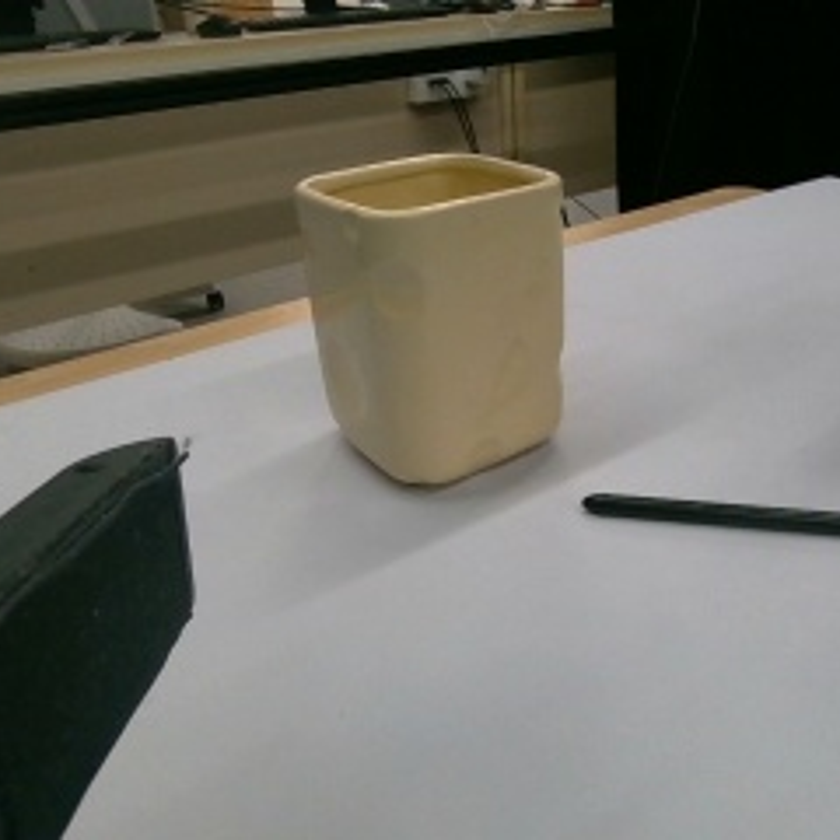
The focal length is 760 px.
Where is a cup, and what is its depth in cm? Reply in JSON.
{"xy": [432, 264], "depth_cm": 24.6}
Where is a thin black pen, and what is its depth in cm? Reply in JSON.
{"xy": [831, 523], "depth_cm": 25.6}
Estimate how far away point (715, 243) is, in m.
0.549
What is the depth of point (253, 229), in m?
1.487
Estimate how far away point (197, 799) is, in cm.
18.4
